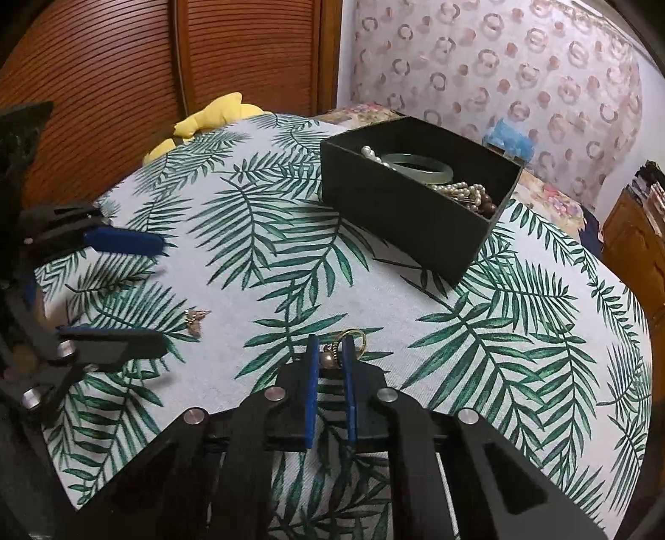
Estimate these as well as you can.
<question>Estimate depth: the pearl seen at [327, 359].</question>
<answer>approx. 11.7 cm</answer>
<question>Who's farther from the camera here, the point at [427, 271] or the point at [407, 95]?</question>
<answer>the point at [407, 95]</answer>
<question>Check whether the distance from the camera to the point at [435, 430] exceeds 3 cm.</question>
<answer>yep</answer>
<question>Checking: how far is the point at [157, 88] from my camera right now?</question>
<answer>approx. 57.4 cm</answer>
